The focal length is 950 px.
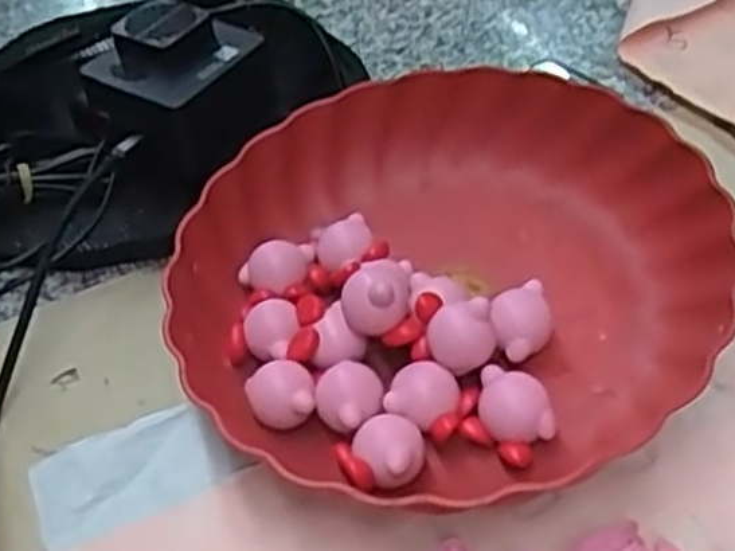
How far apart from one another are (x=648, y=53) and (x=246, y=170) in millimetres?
293

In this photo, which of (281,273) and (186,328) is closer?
(186,328)

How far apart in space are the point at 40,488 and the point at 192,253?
12.5 cm

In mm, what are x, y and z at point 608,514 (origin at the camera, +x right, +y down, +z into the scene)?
(96, 95, 378)

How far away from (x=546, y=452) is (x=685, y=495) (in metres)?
0.059

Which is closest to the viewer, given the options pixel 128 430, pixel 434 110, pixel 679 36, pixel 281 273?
pixel 128 430

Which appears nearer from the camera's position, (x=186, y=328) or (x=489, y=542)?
(x=489, y=542)

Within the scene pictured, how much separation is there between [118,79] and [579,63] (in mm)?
304

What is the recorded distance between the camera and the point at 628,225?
1.524 ft

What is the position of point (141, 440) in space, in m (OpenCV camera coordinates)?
(-0.099, 0.072, 0.415)

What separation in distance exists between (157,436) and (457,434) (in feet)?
0.430

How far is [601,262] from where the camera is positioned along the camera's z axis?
457 millimetres

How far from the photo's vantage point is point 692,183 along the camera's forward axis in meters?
0.434

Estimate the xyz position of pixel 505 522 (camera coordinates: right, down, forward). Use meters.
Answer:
(0.055, 0.098, 0.379)

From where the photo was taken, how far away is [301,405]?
0.396m

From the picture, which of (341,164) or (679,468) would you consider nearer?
(679,468)

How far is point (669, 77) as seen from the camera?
59.2cm

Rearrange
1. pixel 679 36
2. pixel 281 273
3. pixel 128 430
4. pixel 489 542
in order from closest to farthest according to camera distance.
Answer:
pixel 489 542 < pixel 128 430 < pixel 281 273 < pixel 679 36

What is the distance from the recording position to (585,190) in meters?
0.492

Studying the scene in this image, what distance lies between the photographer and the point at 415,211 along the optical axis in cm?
50.8

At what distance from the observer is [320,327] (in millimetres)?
421

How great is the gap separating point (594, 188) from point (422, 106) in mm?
103

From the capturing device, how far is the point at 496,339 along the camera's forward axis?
40.3 cm
